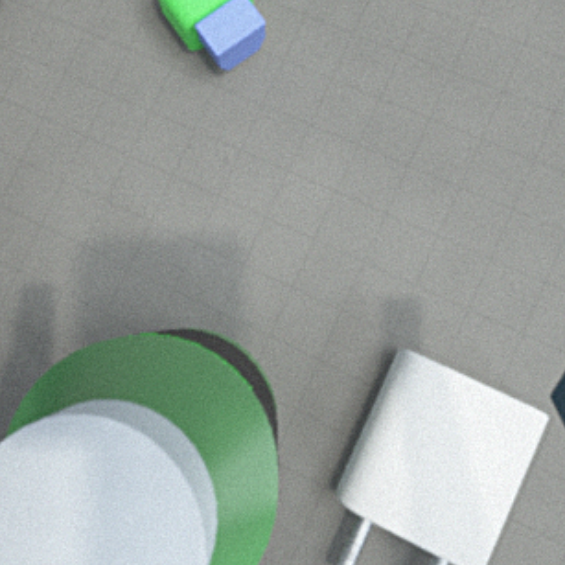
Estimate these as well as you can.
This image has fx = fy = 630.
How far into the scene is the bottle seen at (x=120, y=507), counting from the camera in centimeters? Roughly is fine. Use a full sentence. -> In camera coordinates, the bottle seen at (x=120, y=507) has a depth of 7 centimeters.
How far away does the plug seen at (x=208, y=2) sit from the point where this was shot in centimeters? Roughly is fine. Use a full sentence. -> Measured from the camera, the plug seen at (x=208, y=2) is 16 centimeters away.
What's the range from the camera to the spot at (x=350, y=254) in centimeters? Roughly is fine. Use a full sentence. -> The spot at (x=350, y=254) appears at a camera distance of 17 centimeters.
